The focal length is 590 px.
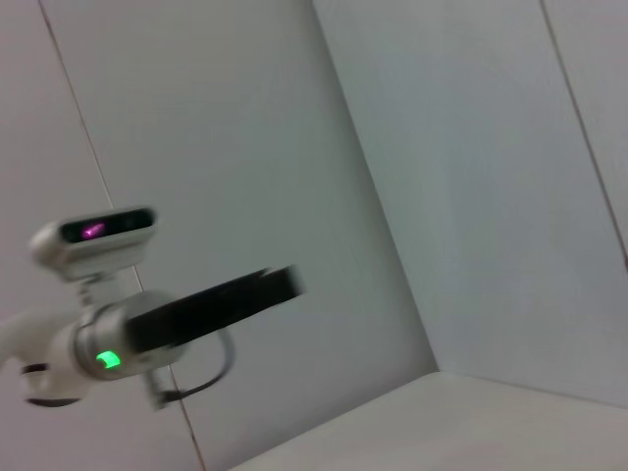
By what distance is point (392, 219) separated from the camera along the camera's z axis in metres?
0.865

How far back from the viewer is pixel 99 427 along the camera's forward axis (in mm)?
751

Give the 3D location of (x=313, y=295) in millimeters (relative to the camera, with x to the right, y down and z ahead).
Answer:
(-10, 84, 847)

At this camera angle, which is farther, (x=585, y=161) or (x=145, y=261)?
(x=145, y=261)

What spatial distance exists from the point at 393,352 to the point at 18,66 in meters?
0.631

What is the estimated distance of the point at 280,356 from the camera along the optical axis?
2.716ft

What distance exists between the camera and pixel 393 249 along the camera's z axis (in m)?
0.890

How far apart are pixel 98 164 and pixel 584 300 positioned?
594 mm

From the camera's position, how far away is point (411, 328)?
893 millimetres

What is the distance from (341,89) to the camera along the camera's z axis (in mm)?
875

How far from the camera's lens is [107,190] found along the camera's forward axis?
76.4 cm

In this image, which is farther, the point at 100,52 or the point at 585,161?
the point at 100,52

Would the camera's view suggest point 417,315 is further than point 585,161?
Yes

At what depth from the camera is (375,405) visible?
0.833 metres

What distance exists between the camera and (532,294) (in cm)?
67.2

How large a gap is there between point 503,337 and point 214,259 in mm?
387

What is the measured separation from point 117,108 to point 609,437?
2.211 ft

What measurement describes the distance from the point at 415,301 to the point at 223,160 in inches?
13.59

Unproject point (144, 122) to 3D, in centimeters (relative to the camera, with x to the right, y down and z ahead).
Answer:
(-23.0, -15.1, 78.3)

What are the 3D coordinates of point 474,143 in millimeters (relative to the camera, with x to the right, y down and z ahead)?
(175, -106, 677)

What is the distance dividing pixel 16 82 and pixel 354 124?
1.463 ft
